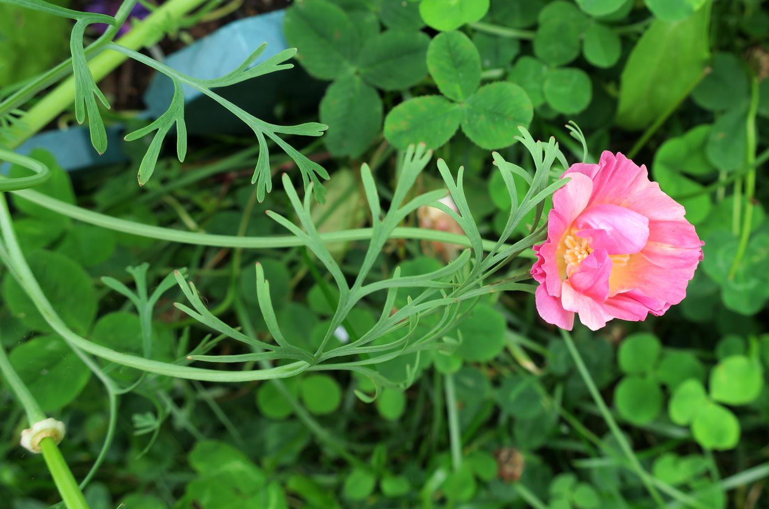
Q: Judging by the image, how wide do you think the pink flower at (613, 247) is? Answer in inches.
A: 2.0 inches
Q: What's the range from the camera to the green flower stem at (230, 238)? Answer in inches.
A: 11.0 inches
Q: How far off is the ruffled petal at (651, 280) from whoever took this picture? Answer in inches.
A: 9.1 inches
